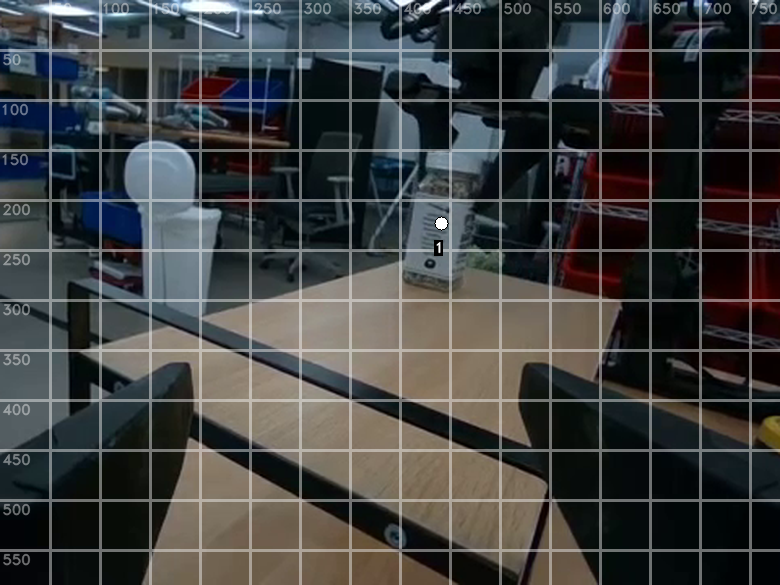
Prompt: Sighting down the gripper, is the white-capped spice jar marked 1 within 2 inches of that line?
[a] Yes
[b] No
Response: [b] No

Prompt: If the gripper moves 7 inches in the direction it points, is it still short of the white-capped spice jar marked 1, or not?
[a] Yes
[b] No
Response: [a] Yes

